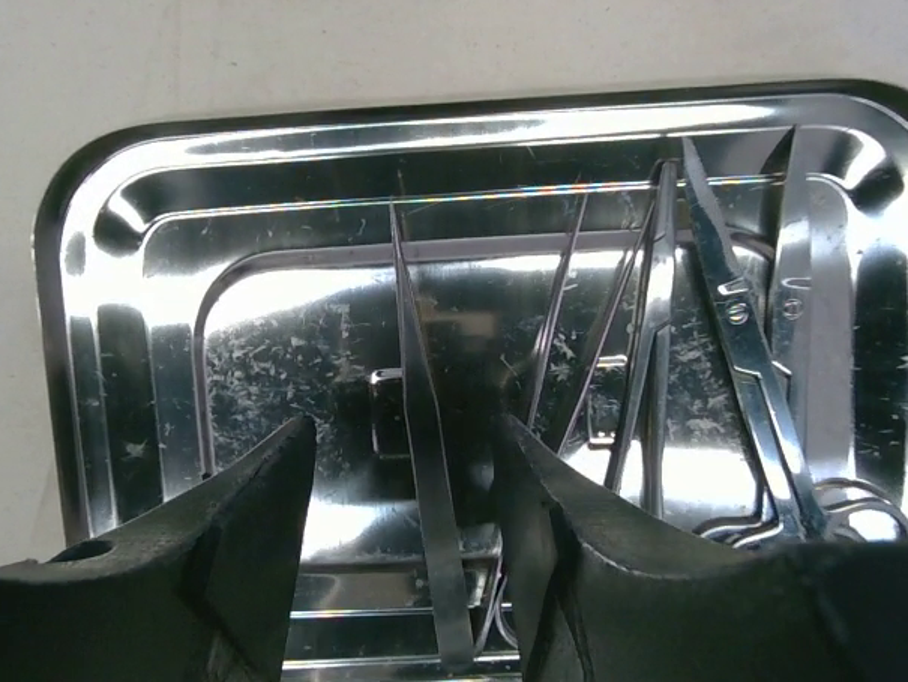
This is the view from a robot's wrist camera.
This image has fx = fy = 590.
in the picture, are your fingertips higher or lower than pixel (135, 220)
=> Lower
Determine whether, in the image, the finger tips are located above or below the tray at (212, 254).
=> Below
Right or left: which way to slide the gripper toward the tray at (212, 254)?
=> Left
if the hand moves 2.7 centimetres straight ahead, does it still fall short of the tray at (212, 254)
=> Yes
